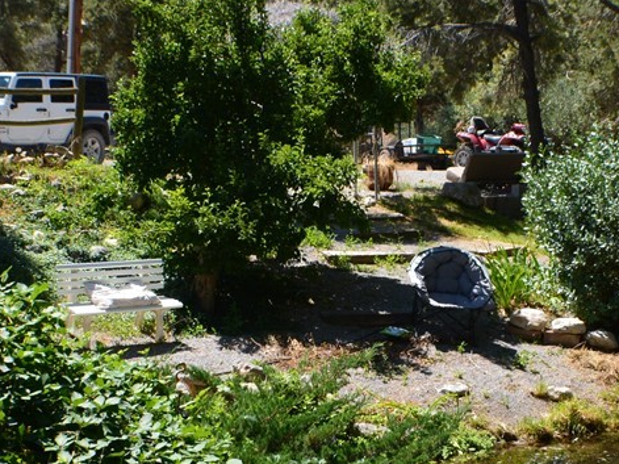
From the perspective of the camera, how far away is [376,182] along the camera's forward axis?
858 inches

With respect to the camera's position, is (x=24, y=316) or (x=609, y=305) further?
(x=609, y=305)

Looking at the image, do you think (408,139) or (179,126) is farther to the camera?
(408,139)

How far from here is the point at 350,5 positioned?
1473 cm

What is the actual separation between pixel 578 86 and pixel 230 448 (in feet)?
91.8

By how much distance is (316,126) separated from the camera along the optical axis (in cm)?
1383

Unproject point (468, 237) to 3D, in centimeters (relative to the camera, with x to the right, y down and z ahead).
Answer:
(285, 10, 1960)

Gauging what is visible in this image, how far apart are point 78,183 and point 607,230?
787cm

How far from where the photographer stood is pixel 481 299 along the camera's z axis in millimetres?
13488

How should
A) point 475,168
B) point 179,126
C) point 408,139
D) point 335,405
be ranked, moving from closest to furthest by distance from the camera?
point 335,405 → point 179,126 → point 475,168 → point 408,139

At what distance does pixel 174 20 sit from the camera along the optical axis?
13331 mm

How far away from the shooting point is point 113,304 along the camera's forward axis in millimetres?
11684

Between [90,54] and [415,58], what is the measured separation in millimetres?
23764

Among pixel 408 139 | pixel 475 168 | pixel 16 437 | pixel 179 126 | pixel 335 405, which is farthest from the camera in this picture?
pixel 408 139

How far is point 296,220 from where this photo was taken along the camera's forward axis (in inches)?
519

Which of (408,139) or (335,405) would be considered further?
(408,139)

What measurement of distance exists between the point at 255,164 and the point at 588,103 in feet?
69.3

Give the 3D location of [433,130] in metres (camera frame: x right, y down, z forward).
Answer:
(4.61, -3.74, 41.13)

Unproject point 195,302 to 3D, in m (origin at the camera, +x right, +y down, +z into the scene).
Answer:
(-1.39, 0.87, 13.44)

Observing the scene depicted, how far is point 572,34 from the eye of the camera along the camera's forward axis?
2947 centimetres

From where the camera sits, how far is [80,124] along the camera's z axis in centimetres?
2113

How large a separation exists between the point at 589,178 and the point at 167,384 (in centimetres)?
824

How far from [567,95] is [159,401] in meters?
29.2
